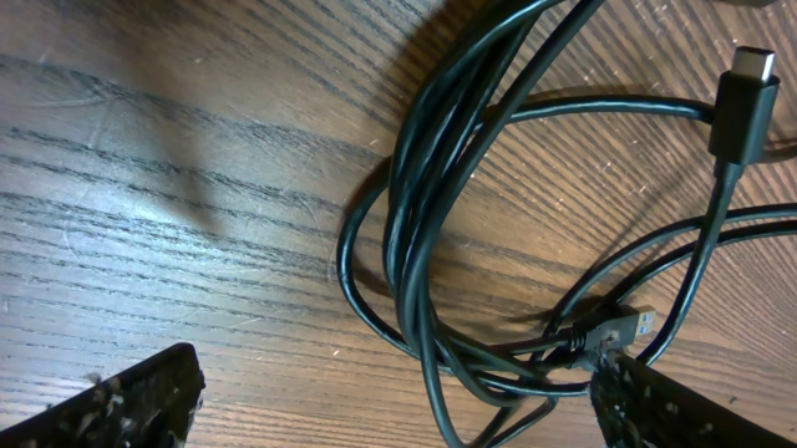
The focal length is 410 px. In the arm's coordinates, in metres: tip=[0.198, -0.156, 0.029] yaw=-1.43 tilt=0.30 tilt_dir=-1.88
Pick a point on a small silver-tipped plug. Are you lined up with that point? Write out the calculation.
Small silver-tipped plug: at (628, 326)
Where the gripper would land: (360, 257)
Error right in the image ~ 0.117 m
Error up in the image ~ -0.055 m
Image right, in the arm's axes = (cos(yaw), sin(yaw)) = (cos(-1.43), sin(-1.43)) = (0.140, -0.990)
Image up, in the arm's axes = (-sin(yaw), cos(yaw)) = (0.990, 0.140)
Move = error right * image right + error up * image up = 0.117 * (0.140, -0.990) + (-0.055) * (0.990, 0.140) = (-0.038, -0.124) m
New position = tip + move = (0.198, -0.156) + (-0.038, -0.124) = (0.160, -0.280) m
Distance to move = sqrt((-0.038)**2 + (-0.124)**2) = 0.130 m
Lined up (within 0.02 m)? 0.130 >= 0.02, so no
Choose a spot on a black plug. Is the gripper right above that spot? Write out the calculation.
Black plug: at (744, 106)
Where the gripper would land: (360, 257)
Error right in the image ~ 0.100 m
Error up in the image ~ 0.049 m
Image right, in the arm's axes = (cos(yaw), sin(yaw)) = (cos(-1.43), sin(-1.43)) = (0.140, -0.990)
Image up, in the arm's axes = (-sin(yaw), cos(yaw)) = (0.990, 0.140)
Move = error right * image right + error up * image up = 0.100 * (0.140, -0.990) + 0.049 * (0.990, 0.140) = (0.063, -0.092) m
New position = tip + move = (0.198, -0.156) + (0.063, -0.092) = (0.261, -0.248) m
Distance to move = sqrt(0.063**2 + (-0.092)**2) = 0.112 m
Lined up (within 0.02 m)? 0.112 >= 0.02, so no
